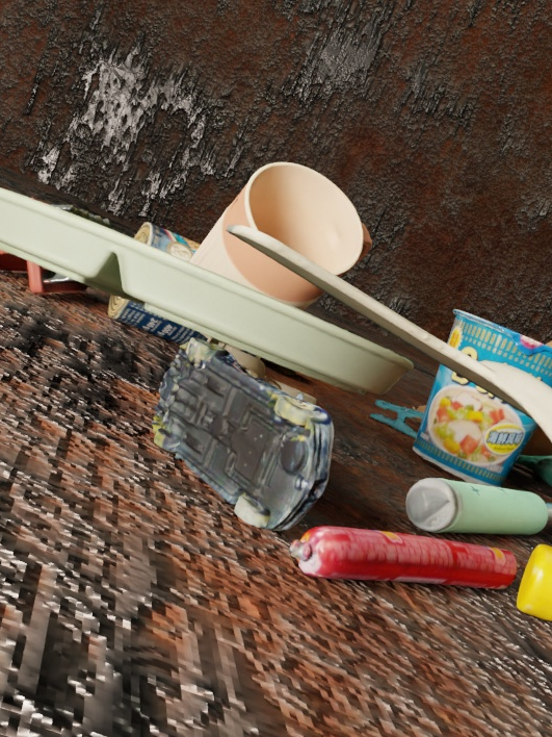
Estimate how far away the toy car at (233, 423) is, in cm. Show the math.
Endpoints: (159, 388), (324, 489)
Physical span ≈ 7.6 cm
Span in the image = √((324 − 159)² + (489 − 388)²) = 193 px
Focal length ≈ 950 px
Distance = focal length × physical span / span in the image = 950 × 7.6 / 193 = 37.4 cm
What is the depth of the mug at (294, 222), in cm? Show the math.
Endpoints: (326, 177), (243, 285)
Physical span ≈ 9.0 cm
Span in the image = √((326 − 243)² + (285 − 177)²) = 136 px
Distance = focal length × physical span / span in the image = 950 × 9.0 / 136 = 62.9 cm
